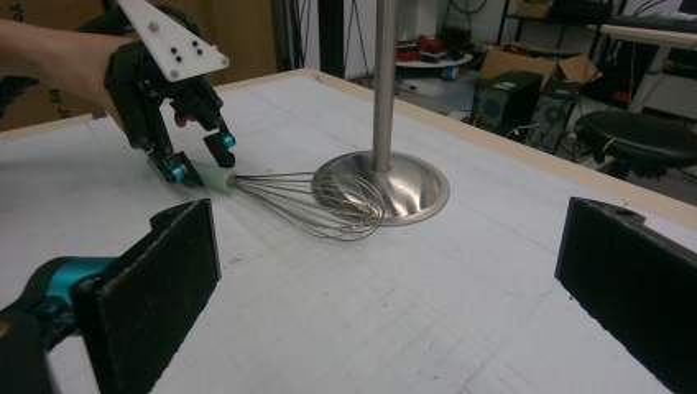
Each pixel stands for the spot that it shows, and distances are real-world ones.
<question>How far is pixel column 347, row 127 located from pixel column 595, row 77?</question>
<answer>243.7 cm</answer>
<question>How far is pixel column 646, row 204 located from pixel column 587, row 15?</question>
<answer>284.0 cm</answer>
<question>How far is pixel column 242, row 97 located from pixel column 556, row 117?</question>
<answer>148.0 cm</answer>
